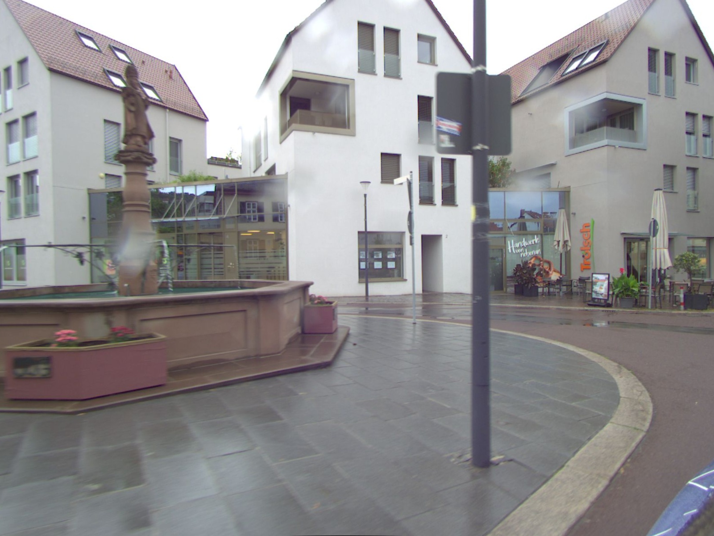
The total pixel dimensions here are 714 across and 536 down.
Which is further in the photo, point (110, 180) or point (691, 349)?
point (110, 180)

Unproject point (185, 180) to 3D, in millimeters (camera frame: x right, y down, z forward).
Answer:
(-8935, -4384, 22828)

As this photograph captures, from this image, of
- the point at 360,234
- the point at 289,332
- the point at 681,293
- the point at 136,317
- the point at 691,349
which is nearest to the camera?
the point at 136,317

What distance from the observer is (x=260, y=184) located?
20.6 meters

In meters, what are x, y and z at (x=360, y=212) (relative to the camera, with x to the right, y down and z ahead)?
(0.18, -2.47, 20.48)

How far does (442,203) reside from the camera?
2225 centimetres

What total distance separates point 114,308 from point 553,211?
23123 millimetres

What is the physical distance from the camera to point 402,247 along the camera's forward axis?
70.8ft

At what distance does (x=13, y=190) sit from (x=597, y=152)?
31.7m

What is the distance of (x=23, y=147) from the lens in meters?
23.4

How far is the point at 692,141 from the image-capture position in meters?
25.2

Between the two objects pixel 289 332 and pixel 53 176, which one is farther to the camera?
pixel 53 176

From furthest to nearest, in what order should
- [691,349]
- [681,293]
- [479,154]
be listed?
[681,293] → [691,349] → [479,154]

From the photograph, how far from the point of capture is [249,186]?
20.8 m

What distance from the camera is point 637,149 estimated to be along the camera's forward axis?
74.1ft

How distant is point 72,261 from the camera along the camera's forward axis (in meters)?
22.6

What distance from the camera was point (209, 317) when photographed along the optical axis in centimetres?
588

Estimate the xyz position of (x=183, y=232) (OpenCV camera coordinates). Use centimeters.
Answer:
(-860, -171, 2172)

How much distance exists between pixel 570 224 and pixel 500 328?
1632 centimetres

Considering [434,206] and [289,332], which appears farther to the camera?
[434,206]

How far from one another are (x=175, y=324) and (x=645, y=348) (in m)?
7.82

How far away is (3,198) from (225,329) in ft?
86.6

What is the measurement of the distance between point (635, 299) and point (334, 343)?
11.7 meters
